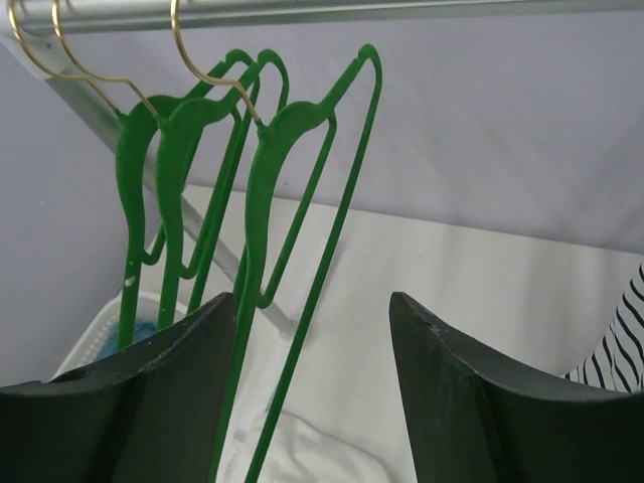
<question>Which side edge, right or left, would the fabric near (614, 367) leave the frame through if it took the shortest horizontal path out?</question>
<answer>right</answer>
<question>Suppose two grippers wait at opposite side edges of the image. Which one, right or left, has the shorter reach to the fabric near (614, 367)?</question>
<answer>right</answer>
